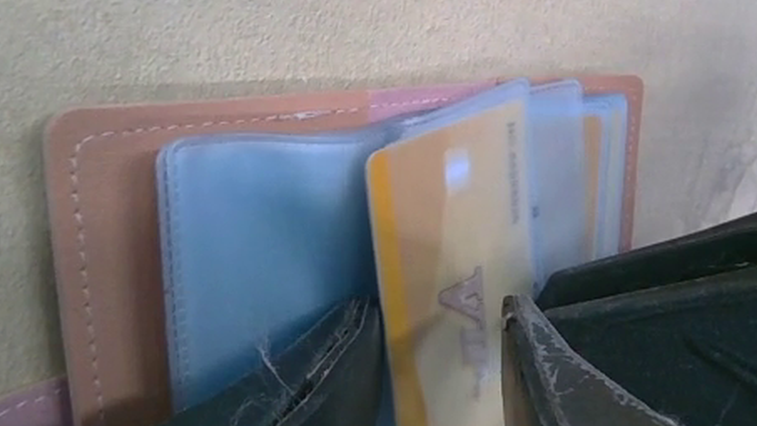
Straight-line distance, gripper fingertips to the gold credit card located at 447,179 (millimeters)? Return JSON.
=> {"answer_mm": 28}
